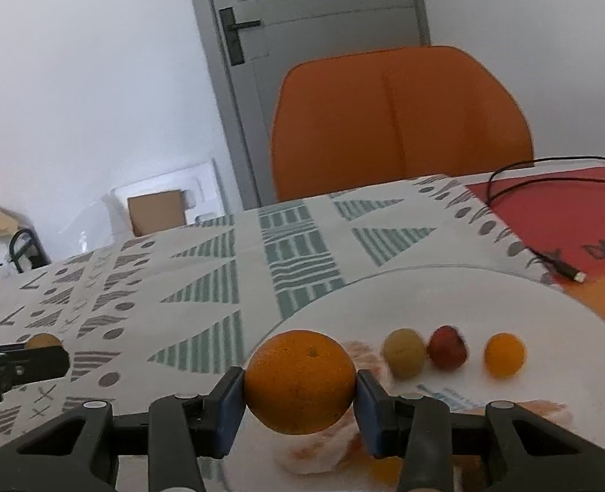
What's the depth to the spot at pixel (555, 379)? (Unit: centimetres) Roughly 18.8 centimetres.
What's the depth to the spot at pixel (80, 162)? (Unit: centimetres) Roughly 161.5 centimetres.
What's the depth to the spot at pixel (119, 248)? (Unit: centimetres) Roughly 50.4 centimetres.
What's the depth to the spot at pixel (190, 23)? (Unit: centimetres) Roughly 144.3 centimetres.
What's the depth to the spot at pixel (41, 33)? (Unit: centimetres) Roughly 135.4 centimetres.
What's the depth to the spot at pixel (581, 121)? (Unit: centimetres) Roughly 81.2 centimetres.
